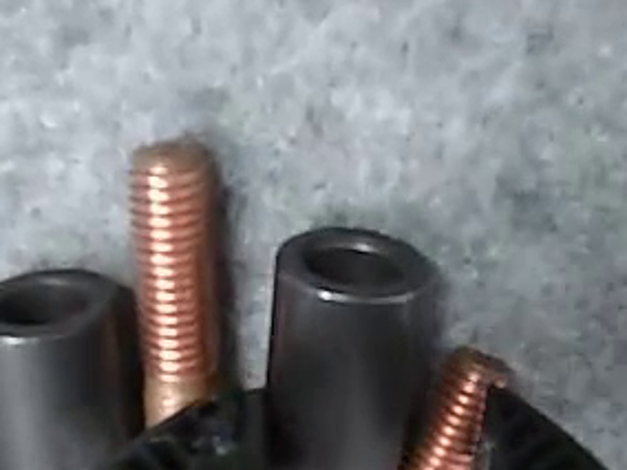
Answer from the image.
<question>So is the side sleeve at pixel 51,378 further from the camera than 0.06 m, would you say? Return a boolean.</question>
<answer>true</answer>
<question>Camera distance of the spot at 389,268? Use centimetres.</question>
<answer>11.4 cm</answer>
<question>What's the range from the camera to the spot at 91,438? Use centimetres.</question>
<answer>11.8 cm</answer>
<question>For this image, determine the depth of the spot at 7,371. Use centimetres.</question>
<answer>11.2 cm</answer>
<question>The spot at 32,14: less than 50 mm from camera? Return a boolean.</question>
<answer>false</answer>
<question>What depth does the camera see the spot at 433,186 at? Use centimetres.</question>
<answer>11.6 cm</answer>
